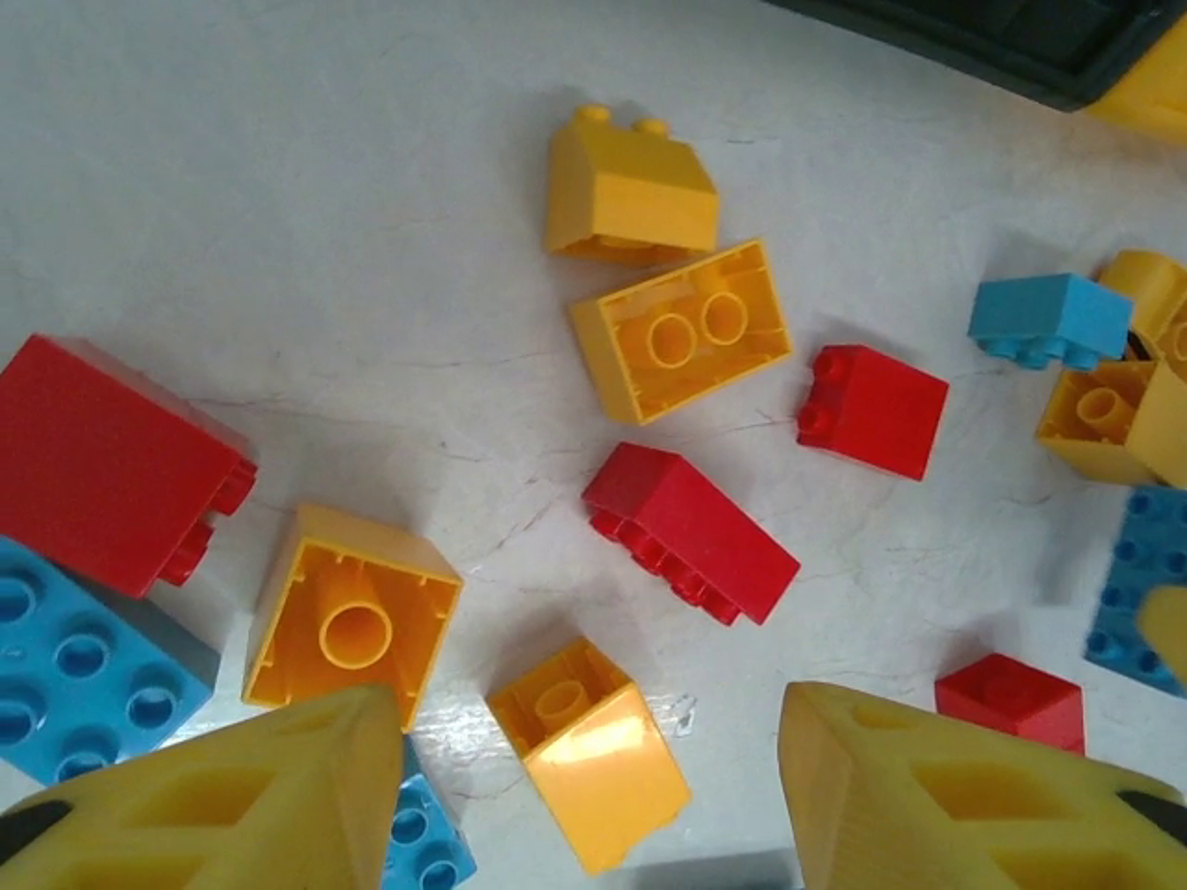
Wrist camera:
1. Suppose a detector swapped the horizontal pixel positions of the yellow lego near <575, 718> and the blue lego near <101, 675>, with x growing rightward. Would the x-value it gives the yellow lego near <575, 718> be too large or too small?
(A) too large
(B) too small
B
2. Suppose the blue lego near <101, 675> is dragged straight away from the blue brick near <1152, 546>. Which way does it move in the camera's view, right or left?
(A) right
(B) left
B
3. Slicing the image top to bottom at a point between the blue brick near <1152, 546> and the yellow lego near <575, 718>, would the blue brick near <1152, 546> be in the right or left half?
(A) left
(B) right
B
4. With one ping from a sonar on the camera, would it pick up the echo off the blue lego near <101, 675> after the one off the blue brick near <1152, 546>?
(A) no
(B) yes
A
